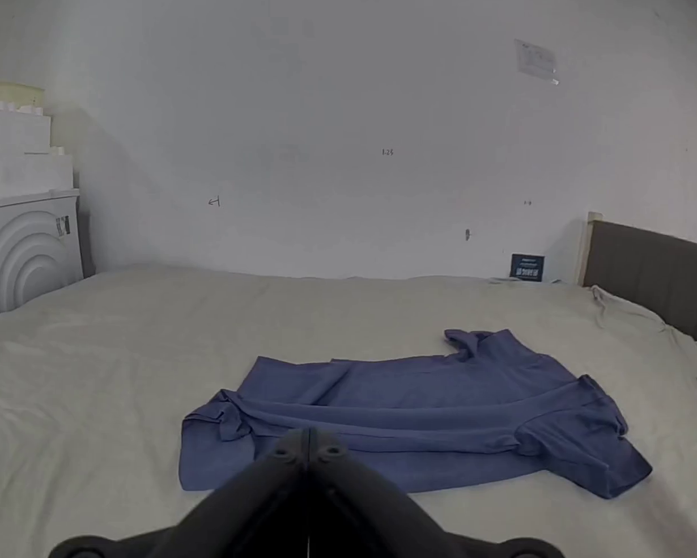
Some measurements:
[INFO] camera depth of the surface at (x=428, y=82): 1050 mm
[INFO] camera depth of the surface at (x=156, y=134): 1026 mm
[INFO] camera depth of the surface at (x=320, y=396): 428 mm
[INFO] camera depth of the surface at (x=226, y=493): 64 mm
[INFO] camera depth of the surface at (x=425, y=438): 356 mm
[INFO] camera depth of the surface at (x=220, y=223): 1139 mm
